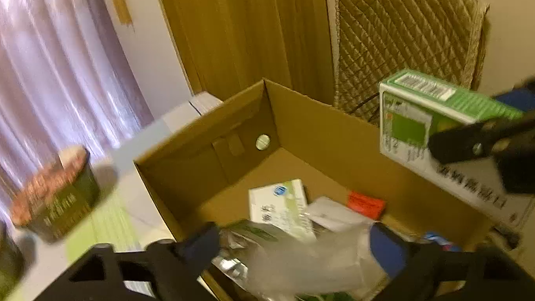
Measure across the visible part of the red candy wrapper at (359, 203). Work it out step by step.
Physical span ≈ 4.6 cm
Edges: (347, 199), (382, 211)
Span in the image = √((382 - 347)² + (211 - 199)²) = 37 px
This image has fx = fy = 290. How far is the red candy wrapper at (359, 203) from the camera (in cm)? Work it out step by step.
Distance = focal length · physical span / span in the image = 290 · 4.6 / 37 = 36.1 cm
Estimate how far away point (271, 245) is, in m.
0.25
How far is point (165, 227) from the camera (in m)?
0.40
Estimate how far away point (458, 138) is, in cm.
12.8
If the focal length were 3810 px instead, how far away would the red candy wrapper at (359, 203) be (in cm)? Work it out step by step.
Distance = focal length · physical span / span in the image = 3810 · 4.6 / 37 = 473.7 cm
